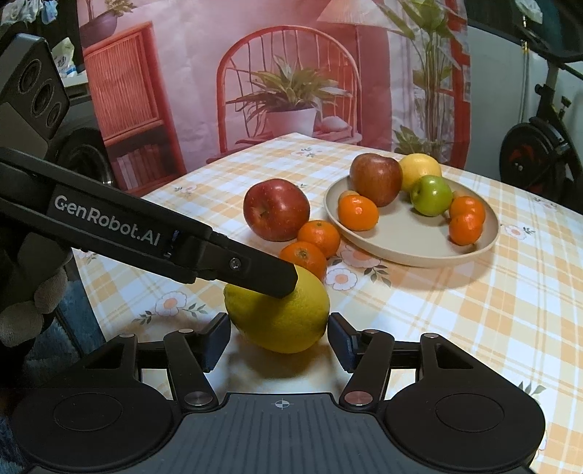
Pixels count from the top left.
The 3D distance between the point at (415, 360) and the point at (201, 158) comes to 29 inches.
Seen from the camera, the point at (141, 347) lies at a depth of 3 inches.
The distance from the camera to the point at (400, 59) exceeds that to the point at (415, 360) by 21 inches.
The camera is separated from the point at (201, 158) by 28 inches.
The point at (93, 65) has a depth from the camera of 18 inches.
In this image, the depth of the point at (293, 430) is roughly 2 inches.
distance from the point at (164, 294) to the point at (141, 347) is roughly 6 inches
